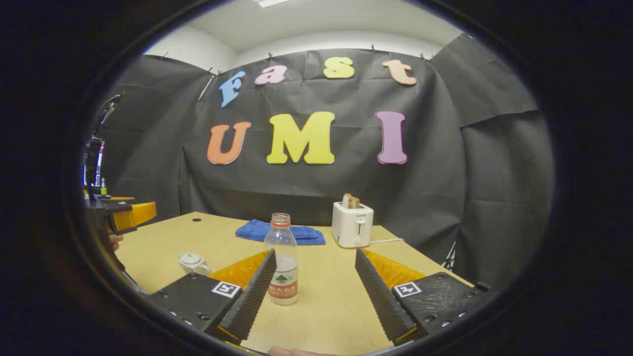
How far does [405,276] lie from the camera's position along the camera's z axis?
0.079m

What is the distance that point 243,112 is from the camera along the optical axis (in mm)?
877

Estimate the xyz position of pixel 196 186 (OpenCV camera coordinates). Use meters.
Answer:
(-0.888, 0.033, 0.907)

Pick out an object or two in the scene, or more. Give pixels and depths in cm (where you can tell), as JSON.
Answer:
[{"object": "bottle", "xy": [281, 262], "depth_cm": 21.0}, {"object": "teapot", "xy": [193, 262]}]

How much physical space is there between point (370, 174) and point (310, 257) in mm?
489

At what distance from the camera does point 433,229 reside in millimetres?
610

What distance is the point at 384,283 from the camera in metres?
0.076

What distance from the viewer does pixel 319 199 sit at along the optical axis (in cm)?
76.3

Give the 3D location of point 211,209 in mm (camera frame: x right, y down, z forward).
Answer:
(-717, 212, 881)

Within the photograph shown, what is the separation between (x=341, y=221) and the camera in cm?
54.6

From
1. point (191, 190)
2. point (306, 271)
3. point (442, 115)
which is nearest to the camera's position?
point (306, 271)

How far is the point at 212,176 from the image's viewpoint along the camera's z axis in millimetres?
853

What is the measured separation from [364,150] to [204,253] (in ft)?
2.685

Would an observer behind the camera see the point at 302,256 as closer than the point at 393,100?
Yes

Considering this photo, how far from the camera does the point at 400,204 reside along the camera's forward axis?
0.695 meters

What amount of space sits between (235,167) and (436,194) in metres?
1.102

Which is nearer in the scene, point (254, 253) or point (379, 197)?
point (254, 253)

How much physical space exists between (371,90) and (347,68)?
0.284 m
